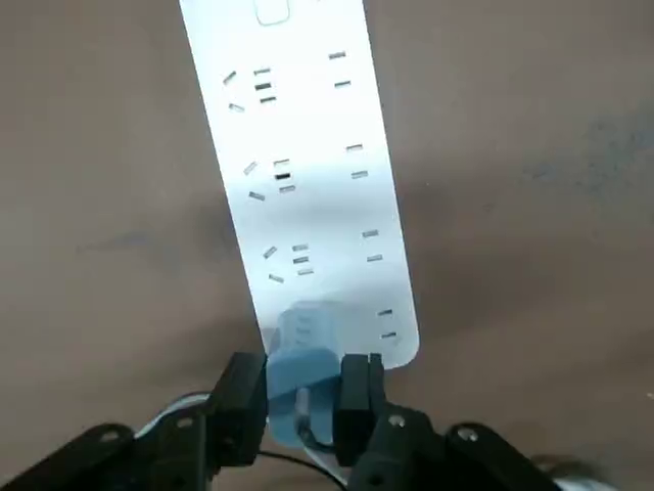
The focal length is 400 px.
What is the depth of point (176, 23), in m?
0.196
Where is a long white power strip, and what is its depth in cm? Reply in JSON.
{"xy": [284, 67], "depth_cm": 18.1}
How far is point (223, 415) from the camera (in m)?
0.103
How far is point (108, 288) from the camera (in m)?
0.223
